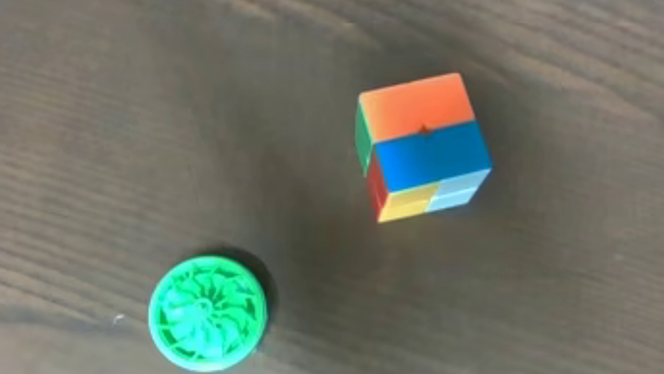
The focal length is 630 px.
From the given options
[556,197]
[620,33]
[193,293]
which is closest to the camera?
[193,293]

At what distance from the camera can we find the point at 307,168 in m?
0.33

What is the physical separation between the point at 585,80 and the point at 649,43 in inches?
1.90

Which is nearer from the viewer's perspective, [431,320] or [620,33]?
[431,320]

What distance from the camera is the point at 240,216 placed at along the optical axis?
0.32 metres

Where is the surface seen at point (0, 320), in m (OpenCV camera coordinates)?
(-0.154, 0.063, 0.300)

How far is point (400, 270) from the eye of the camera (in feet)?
1.02

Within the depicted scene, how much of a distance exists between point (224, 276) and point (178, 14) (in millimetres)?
153

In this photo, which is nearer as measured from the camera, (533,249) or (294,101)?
(533,249)

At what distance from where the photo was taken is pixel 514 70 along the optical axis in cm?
35.0

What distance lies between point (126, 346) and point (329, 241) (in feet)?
0.35

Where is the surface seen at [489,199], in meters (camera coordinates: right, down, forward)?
(0.083, 0.007, 0.325)

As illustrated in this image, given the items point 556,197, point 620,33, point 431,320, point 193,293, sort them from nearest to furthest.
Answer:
1. point 193,293
2. point 431,320
3. point 556,197
4. point 620,33

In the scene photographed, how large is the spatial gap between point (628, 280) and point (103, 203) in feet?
0.89

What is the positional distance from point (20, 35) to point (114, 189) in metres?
0.10

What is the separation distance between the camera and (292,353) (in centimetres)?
29.7

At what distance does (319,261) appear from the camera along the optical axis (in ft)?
1.02

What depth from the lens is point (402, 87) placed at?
0.29m

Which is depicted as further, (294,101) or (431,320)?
(294,101)

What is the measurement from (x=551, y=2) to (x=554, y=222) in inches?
5.22

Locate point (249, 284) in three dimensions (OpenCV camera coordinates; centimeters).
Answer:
(-3.7, 4.4, 28.5)

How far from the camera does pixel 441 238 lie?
1.042ft

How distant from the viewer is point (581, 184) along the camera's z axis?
1.080 ft
